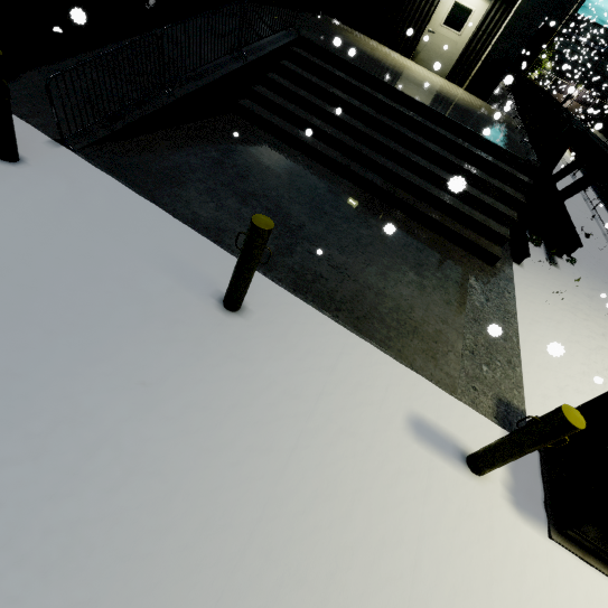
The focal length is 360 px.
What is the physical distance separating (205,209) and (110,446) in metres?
3.41

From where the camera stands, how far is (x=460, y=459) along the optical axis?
3.79m

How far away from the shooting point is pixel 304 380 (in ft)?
12.1

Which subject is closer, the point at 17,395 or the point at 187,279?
the point at 17,395

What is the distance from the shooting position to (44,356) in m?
2.81

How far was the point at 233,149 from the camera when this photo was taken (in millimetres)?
6589

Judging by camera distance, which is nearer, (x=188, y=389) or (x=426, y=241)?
(x=188, y=389)

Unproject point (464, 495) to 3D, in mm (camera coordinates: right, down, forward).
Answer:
(1514, 1817, 3526)

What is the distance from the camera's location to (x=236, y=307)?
12.6 feet

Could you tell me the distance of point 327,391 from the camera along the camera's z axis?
3.69 metres

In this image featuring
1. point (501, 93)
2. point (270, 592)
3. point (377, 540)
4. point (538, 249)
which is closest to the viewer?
point (270, 592)

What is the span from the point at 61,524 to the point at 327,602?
1.84 meters

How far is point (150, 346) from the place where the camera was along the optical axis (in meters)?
3.24

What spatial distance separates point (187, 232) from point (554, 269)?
28.9ft

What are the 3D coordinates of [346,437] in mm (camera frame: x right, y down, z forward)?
(392, 1251, 3427)

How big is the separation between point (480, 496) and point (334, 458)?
5.12ft

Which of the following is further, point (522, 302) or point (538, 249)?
point (538, 249)

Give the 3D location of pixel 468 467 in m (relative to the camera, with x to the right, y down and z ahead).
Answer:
(1.66, 1.66, 3.76)

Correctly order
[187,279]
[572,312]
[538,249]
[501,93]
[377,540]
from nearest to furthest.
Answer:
[377,540] → [187,279] → [572,312] → [538,249] → [501,93]

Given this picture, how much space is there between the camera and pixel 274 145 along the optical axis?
7.43m

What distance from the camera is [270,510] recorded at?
9.05ft

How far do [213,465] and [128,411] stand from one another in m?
0.80

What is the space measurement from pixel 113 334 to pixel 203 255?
58.9 inches
